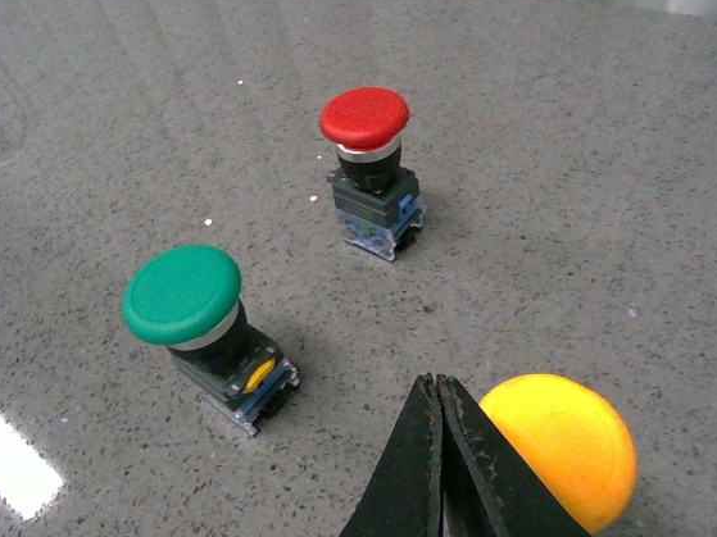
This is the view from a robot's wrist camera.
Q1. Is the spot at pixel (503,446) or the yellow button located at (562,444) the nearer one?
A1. spot at pixel (503,446)

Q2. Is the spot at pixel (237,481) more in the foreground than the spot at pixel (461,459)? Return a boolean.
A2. false

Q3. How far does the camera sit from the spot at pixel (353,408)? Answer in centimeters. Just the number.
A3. 21.5

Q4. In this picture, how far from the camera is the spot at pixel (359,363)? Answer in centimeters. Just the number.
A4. 22.9

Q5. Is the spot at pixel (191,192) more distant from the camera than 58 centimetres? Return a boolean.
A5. false

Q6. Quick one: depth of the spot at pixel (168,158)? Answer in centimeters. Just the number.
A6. 35.4

